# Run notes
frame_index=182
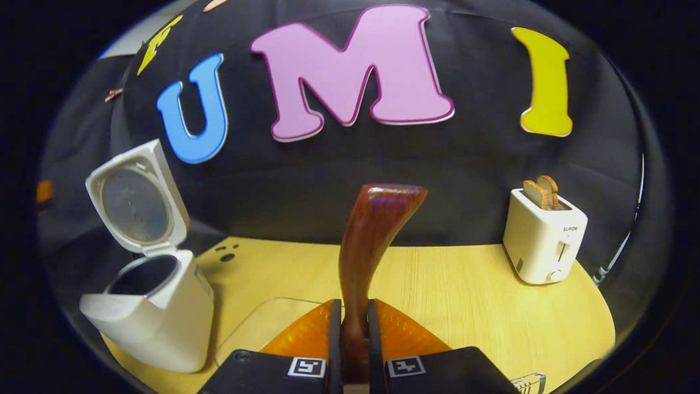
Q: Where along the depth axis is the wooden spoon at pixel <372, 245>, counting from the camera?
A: 0.093 m
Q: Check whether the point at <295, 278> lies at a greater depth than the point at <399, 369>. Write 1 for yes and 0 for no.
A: 1
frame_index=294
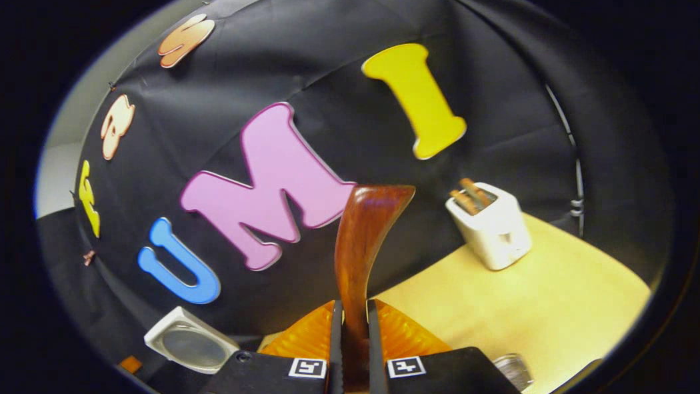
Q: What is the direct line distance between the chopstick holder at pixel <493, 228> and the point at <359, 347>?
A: 0.363 m
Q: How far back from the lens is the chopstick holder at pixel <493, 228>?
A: 0.335 m
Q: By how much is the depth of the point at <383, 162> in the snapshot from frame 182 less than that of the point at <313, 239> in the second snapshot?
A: 0.065 m
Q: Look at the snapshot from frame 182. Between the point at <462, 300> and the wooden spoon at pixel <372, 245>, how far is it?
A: 0.323 m
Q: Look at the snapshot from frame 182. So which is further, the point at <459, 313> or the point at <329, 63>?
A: the point at <329, 63>
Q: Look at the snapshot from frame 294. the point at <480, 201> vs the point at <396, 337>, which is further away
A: the point at <480, 201>
